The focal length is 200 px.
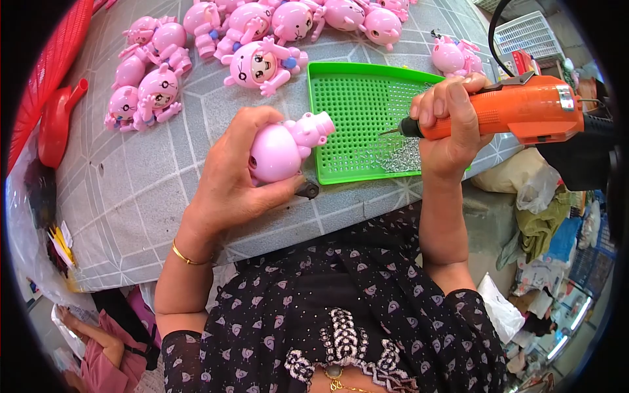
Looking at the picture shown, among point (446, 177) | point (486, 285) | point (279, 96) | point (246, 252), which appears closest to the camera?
point (446, 177)

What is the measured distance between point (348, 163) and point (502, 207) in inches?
17.89

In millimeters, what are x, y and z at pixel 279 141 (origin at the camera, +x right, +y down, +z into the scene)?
(-33, -51, 177)

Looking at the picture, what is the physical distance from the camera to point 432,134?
160 millimetres

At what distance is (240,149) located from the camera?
152mm

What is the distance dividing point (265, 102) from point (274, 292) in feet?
0.727

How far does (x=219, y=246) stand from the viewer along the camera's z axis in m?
0.249

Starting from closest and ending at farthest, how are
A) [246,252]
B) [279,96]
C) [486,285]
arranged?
[279,96]
[246,252]
[486,285]

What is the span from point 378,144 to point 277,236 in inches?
7.05

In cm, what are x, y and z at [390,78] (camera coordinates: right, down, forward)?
(10.5, -16.7, 23.4)

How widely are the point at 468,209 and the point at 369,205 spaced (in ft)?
1.340

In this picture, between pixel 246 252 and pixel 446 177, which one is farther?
pixel 246 252

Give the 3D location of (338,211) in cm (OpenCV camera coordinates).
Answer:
(2.9, 1.8, 26.2)

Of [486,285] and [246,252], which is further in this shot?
[486,285]

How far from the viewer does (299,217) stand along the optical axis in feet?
0.846

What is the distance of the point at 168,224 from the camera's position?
9.25 inches

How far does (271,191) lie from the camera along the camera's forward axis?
184mm

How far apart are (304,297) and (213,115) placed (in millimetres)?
242

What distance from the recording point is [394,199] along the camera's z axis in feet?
0.899

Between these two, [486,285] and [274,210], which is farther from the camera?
[486,285]

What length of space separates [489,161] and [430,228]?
0.741 feet

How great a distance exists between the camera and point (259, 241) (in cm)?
25.7

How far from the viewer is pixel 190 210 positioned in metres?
0.177
